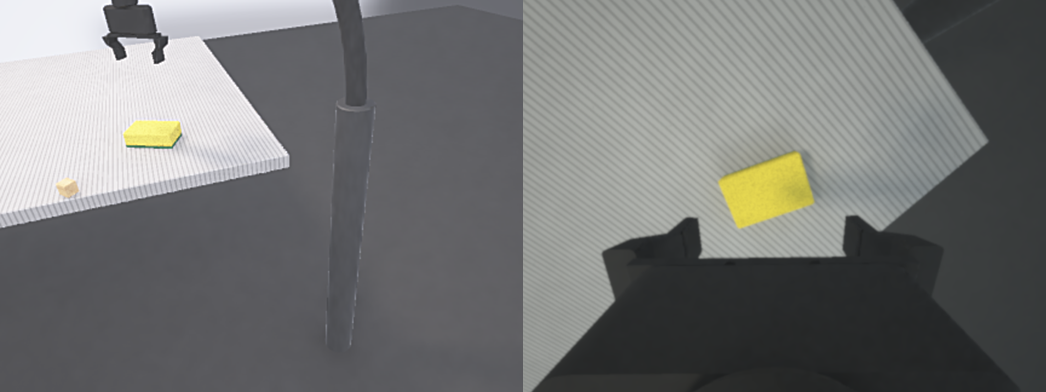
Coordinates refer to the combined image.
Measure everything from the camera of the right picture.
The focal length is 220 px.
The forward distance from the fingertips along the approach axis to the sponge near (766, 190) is 137 mm.
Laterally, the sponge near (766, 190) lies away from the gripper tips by 5 mm left.
